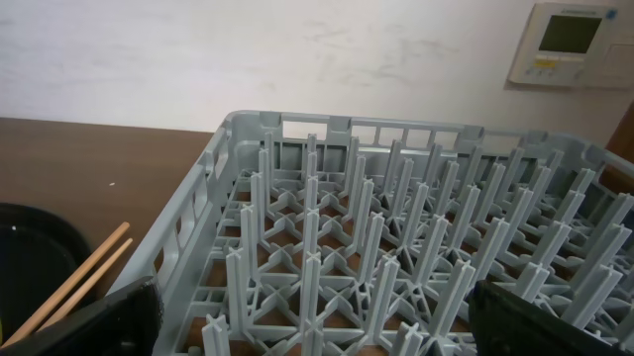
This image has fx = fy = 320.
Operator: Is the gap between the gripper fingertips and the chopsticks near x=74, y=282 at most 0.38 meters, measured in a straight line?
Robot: Yes
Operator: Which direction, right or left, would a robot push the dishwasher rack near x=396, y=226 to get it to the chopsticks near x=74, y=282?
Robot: Left
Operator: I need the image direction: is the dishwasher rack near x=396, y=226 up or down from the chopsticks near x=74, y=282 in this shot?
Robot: Up
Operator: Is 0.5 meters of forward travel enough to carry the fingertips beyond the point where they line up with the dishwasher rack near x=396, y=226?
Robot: Yes
